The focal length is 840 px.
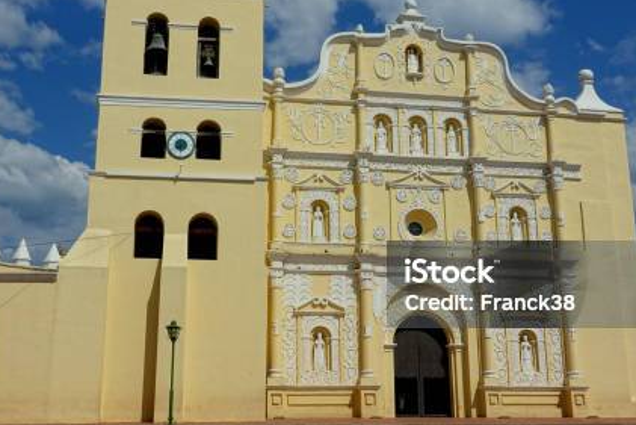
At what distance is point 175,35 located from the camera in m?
22.8

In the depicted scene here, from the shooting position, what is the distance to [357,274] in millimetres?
22850

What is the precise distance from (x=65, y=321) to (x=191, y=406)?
3.57 metres

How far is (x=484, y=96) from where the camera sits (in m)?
25.1

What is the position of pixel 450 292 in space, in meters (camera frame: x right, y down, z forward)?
(3.68, 2.21, 23.34)

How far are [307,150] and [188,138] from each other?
3.51 metres

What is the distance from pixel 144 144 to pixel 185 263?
12.4 feet

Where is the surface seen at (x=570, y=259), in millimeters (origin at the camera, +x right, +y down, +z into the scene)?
(7238, 1337, 24210)

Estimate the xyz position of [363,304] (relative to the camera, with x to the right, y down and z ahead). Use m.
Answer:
(1.21, 2.47, 22.57)

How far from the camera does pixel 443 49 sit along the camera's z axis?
2509 cm

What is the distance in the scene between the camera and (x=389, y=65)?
81.0ft

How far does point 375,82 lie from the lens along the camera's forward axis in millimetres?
24439

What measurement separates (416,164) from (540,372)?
6.71 metres

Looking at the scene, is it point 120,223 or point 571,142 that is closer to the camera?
point 120,223

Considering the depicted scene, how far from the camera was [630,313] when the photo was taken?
24345 mm

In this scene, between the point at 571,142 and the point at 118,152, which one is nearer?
the point at 118,152

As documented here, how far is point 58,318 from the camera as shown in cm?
1963

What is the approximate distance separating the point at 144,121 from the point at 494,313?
10893 mm

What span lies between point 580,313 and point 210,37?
12980 millimetres

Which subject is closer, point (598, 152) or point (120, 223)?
point (120, 223)

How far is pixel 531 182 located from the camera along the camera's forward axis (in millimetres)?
24783
